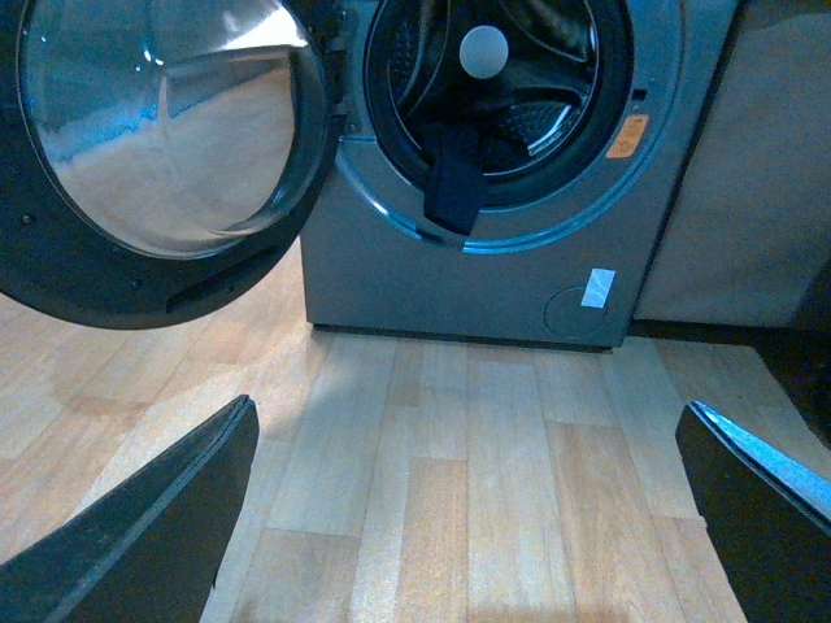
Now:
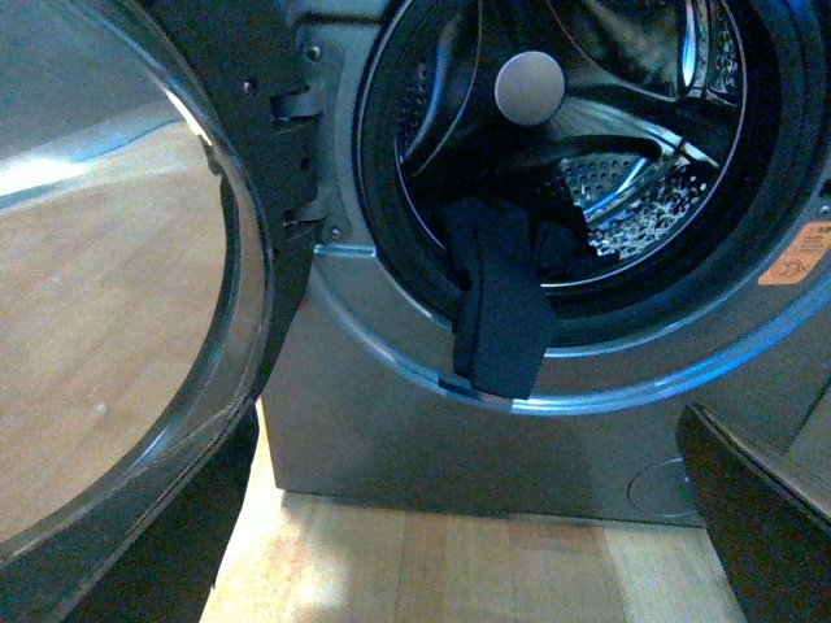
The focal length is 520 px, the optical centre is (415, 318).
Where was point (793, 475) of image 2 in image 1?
on the gripper
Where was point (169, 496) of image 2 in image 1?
on the gripper
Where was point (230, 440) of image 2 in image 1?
on the gripper
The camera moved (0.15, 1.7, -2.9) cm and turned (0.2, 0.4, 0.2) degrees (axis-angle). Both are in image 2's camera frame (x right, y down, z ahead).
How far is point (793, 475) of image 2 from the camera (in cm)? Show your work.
Same point in image 1: it moves with the camera, so can't triangulate
Depth by eye ~ 7.5 cm
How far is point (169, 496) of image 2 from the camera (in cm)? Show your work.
Same point in image 1: it moves with the camera, so can't triangulate
Depth by eye ~ 7.1 cm
